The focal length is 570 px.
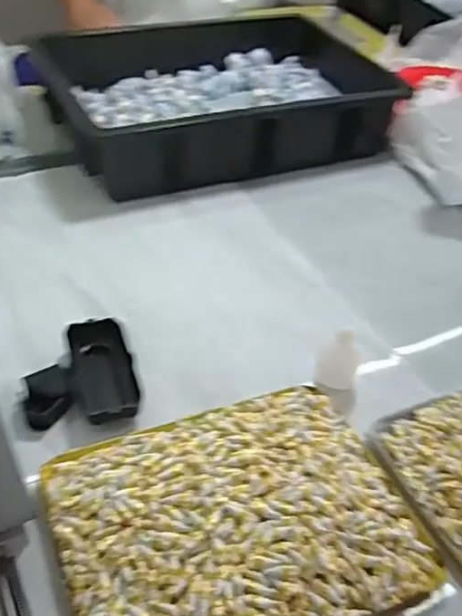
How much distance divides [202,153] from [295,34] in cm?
36.6

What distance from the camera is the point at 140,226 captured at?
691 mm

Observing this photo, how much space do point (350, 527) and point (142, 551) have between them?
142mm

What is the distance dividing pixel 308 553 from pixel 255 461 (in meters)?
0.08

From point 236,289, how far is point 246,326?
0.05 m

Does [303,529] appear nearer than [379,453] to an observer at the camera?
Yes

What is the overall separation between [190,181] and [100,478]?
447 mm

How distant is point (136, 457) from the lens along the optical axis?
41.4 centimetres

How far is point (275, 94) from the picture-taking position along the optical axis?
91.4cm

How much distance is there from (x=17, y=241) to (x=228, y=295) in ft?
0.77

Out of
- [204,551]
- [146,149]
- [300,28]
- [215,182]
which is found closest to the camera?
[204,551]

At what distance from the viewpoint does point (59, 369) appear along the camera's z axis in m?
0.48

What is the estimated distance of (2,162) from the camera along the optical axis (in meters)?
0.78

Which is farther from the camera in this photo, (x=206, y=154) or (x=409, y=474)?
(x=206, y=154)

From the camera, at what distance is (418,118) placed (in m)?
0.78

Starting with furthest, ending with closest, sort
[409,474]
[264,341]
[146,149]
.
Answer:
[146,149] → [264,341] → [409,474]

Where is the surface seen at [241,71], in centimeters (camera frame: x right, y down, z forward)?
(1.6, -34.8, 95.9)

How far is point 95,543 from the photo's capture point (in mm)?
360

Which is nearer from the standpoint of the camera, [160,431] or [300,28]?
[160,431]

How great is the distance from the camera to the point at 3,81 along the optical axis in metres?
0.86

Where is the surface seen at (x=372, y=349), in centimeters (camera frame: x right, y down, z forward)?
(14.3, 4.7, 57.6)

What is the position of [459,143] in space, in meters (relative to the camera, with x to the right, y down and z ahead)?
(0.273, -0.186, 0.725)

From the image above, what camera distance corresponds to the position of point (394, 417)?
18.89 inches
